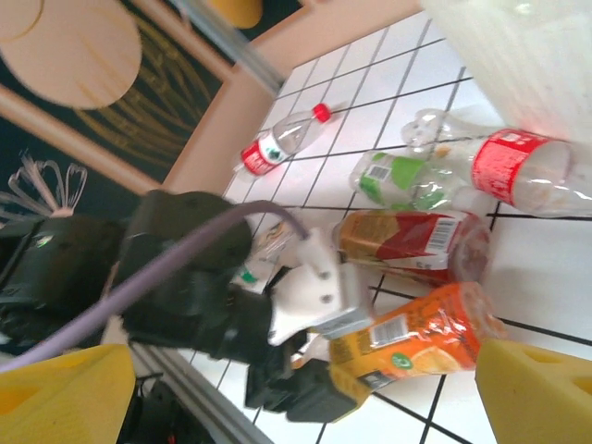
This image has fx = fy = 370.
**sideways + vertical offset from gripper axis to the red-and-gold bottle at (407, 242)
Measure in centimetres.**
Go 9.8 cm right and 8.8 cm down.

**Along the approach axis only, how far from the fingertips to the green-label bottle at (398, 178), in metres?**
Approx. 0.301 m.

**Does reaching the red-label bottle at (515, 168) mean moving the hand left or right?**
right

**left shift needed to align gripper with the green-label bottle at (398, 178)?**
no

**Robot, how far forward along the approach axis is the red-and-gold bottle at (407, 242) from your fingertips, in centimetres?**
Approximately 22.0 cm.

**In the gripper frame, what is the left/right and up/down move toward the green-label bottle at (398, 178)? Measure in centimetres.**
The gripper should go 10.5 cm right and 5.6 cm down.

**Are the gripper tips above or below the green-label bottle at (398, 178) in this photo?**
In the photo, the gripper tips are below the green-label bottle at (398, 178).

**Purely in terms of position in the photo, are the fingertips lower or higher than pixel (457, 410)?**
The fingertips are higher in the photo.

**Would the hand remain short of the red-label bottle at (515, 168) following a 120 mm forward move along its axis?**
yes

